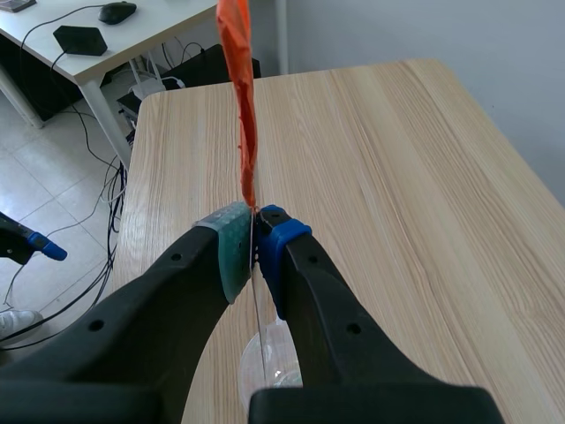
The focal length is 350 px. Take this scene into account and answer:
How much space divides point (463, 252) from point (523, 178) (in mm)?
165

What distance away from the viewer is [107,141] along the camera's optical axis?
5.468 ft

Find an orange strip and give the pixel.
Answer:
(239, 79)

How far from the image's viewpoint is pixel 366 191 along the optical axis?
0.490 metres

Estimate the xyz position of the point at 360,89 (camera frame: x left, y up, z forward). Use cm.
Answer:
(-13.3, 22.1, 63.3)

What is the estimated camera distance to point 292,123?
0.589 meters

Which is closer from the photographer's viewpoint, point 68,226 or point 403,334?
point 403,334

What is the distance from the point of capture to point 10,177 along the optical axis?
5.108ft

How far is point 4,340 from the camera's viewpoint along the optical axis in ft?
3.574

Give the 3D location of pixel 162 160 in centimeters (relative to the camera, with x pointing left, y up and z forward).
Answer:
(20.1, 8.0, 55.2)

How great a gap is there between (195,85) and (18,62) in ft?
3.570

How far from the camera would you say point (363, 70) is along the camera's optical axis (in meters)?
0.670

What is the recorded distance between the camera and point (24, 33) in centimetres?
85.4

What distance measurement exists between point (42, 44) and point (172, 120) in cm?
48.8

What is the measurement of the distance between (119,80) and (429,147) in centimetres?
188.2

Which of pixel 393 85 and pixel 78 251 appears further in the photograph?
pixel 78 251

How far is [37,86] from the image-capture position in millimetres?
1717
